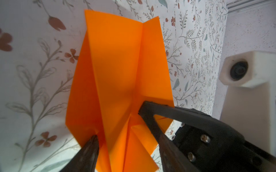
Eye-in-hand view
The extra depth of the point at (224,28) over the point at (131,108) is 14.1 inches.
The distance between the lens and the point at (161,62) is 4.1 inches.
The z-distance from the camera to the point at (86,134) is 3.6 inches.
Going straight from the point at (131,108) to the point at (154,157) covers 6.3 inches.
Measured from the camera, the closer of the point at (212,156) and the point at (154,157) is the point at (212,156).
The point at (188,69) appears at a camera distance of 10.5 inches.
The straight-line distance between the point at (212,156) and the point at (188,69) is 9.0 inches.
